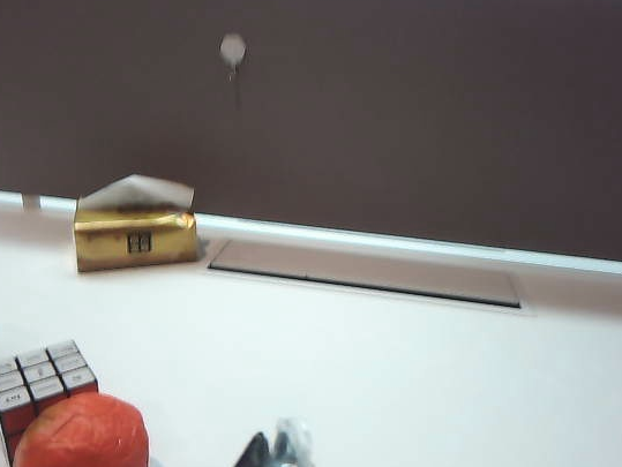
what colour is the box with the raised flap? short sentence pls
The box is gold.
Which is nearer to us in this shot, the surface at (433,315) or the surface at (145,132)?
It looks like the surface at (433,315) is nearer.
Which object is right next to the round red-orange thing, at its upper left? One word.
cube
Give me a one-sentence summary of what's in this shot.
A white tabletop with a puzzle cube and a round fruit-like object at the lower left, a shiny box with an open flap near the back edge, and a dark wall behind.
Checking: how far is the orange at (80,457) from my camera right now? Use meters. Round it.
Depth: 0.28 m.
